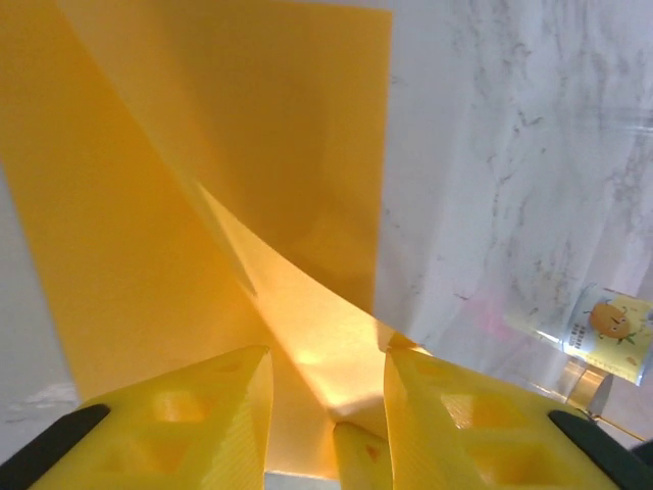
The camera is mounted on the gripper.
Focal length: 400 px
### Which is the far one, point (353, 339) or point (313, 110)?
Point (353, 339) sits farther back.

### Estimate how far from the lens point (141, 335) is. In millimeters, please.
Close to 96 millimeters.

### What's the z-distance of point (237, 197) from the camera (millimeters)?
It's 103 millimeters away.

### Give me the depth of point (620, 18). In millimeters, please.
Point (620, 18) sits about 235 millimeters away.

